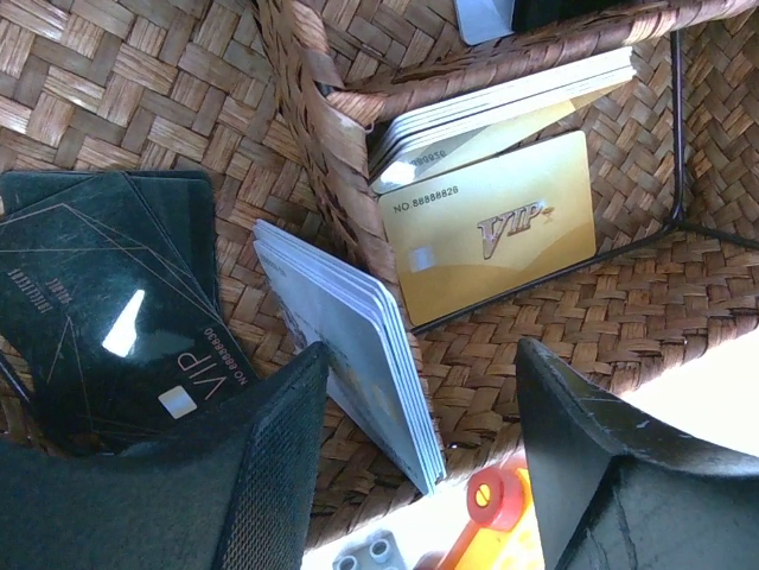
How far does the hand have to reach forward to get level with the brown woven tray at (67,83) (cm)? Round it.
5 cm.
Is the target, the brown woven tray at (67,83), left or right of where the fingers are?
Left.
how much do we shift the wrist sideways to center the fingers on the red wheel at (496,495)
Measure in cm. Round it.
Right by 3 cm.
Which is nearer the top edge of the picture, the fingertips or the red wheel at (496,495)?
The fingertips.
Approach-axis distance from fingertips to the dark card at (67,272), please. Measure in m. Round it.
0.02 m.
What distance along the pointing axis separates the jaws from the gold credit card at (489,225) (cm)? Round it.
7 cm.
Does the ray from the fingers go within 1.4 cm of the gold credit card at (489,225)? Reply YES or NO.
NO.
